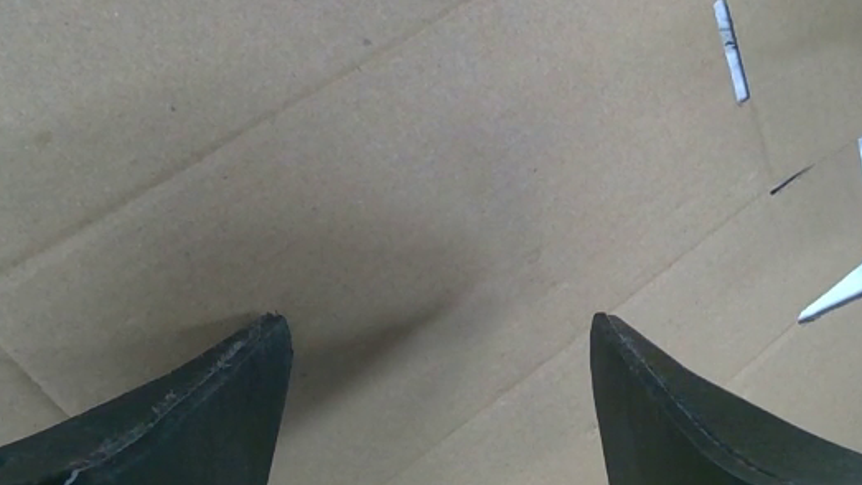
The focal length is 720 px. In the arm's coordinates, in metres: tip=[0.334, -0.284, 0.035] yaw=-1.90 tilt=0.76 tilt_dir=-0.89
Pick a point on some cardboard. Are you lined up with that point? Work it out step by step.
Cardboard: at (312, 81)
Spot straight below the gripper: (401, 302)
Offset right in the image ≈ -0.018 m
Offset up in the image ≈ 0.051 m
Image right, in the arm's axes = (cos(yaw), sin(yaw)) = (cos(-1.90), sin(-1.90)) = (-0.323, -0.946)
Image up, in the arm's axes = (-sin(yaw), cos(yaw)) = (0.946, -0.323)
Move = offset right × image right + offset up × image up = -0.018 × (-0.323, -0.946) + 0.051 × (0.946, -0.323) = (0.054, 0.001) m
New position = tip + move = (0.334, -0.284) + (0.054, 0.001) = (0.388, -0.283) m
Length of the move = √(0.054² + 0.001²) = 0.054 m
Lined up (within 0.02 m)? 0.054 ≥ 0.02, so no
